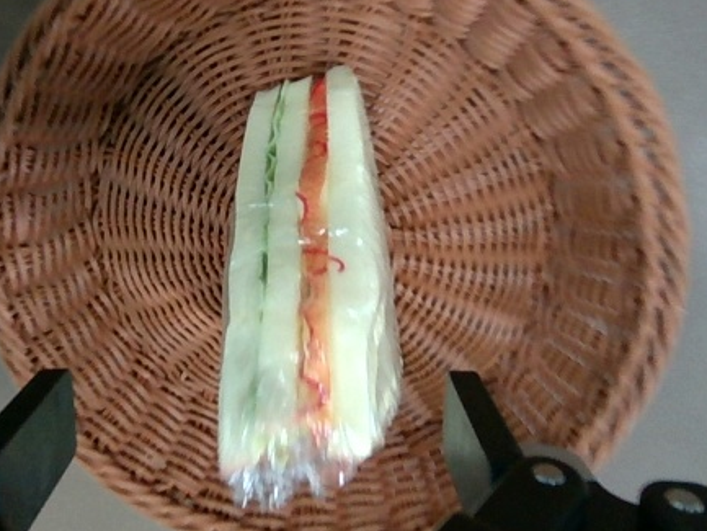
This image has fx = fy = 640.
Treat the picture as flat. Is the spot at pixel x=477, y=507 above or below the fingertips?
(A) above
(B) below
B
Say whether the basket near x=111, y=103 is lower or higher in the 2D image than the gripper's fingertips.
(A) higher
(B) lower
A
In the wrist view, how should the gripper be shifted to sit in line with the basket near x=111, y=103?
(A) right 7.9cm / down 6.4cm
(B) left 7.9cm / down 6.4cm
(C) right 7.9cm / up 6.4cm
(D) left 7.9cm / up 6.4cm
D
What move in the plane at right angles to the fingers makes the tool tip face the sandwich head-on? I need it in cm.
Right 1.1cm / up 0.7cm.
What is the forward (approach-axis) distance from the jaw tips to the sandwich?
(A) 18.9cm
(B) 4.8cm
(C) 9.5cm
B
